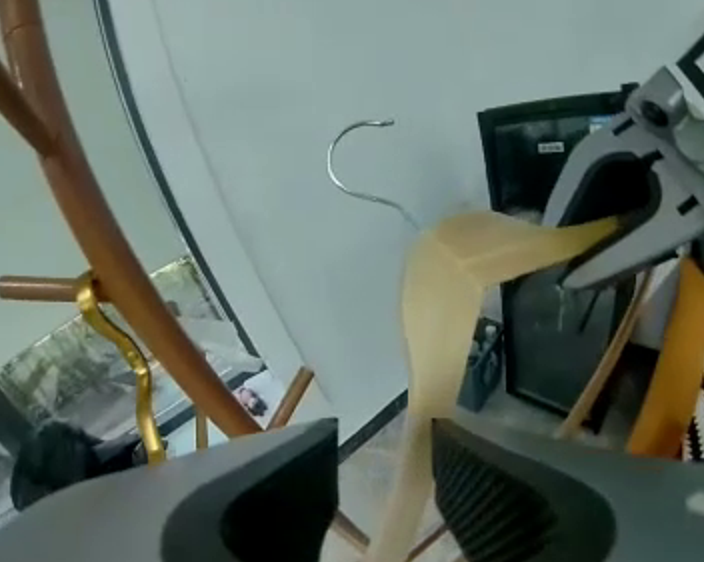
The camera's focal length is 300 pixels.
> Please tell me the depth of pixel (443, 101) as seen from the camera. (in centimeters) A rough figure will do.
About 99 cm
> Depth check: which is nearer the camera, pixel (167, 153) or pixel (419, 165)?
Pixel (167, 153)
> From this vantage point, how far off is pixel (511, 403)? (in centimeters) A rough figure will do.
About 104 cm
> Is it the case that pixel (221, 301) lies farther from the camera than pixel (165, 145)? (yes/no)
Yes
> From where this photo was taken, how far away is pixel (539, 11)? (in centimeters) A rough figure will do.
About 62 cm
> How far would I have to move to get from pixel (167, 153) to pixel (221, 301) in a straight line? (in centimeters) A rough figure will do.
About 42 cm
